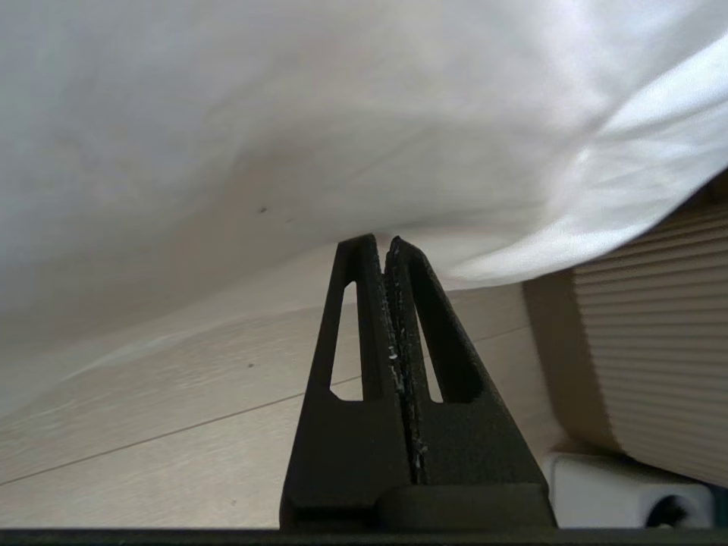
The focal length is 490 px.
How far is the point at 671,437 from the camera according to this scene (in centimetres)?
46.0

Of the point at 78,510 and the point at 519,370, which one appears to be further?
the point at 519,370

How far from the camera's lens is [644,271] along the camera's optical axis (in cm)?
45.3

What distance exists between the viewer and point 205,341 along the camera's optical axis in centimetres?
50.9

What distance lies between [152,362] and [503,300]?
42.0cm

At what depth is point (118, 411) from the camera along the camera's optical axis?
18.89 inches

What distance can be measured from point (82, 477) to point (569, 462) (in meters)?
0.53

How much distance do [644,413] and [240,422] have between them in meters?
0.41

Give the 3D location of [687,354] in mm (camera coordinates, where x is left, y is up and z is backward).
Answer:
(-278, -70, -428)

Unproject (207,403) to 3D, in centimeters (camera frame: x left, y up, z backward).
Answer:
(16.5, -13.6, -50.7)

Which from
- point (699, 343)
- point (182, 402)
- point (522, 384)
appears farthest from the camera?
point (522, 384)

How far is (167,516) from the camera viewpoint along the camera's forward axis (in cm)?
48.8

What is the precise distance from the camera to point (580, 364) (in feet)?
1.82

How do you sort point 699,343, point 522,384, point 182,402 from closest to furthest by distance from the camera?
point 699,343 < point 182,402 < point 522,384

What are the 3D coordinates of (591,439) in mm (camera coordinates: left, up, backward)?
(-261, -192, -570)

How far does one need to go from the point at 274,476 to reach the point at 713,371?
0.42 m

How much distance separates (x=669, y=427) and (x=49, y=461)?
589mm

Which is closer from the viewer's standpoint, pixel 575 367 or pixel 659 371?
pixel 659 371

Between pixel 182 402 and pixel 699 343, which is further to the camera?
pixel 182 402

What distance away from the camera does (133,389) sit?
0.48 metres

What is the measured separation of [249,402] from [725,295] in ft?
1.45

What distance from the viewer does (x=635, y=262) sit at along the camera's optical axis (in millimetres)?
464

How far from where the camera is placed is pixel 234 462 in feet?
1.68
